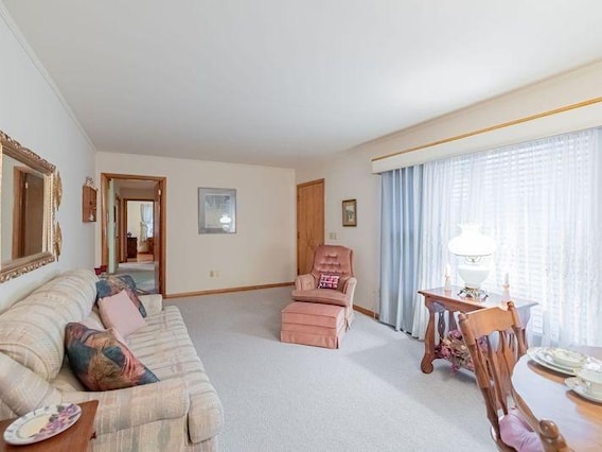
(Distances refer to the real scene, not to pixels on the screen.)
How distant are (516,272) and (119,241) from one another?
934 centimetres

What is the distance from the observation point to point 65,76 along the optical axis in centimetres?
225

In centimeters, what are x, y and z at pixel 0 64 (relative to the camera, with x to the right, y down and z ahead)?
(-145, -78, 152)

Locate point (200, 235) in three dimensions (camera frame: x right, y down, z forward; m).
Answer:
(-1.72, 0.15, 5.41)

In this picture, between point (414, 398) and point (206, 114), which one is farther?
point (206, 114)

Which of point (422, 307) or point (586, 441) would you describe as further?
point (422, 307)

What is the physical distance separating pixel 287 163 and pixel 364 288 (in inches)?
103

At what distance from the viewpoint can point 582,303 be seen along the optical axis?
2200 mm

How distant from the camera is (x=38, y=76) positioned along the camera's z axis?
207 centimetres

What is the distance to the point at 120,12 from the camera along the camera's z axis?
5.14 ft

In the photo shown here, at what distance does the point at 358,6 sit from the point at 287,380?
2515 millimetres

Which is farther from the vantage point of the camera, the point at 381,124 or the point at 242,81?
the point at 381,124

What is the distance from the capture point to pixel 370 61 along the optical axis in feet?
6.76

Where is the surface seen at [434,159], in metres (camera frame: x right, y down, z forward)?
(1.33, -0.66, 3.17)

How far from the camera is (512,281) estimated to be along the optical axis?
2.64 m

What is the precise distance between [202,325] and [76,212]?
1.84 meters

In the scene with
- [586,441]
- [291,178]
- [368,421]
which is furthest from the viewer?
[291,178]

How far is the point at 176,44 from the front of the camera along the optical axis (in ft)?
6.07

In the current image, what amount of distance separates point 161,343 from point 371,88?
243cm

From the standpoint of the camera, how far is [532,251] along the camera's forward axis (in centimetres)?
250

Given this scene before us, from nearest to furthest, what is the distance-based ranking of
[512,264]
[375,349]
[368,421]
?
[368,421]
[512,264]
[375,349]

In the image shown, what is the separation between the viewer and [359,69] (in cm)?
217

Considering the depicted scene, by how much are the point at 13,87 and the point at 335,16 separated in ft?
5.69
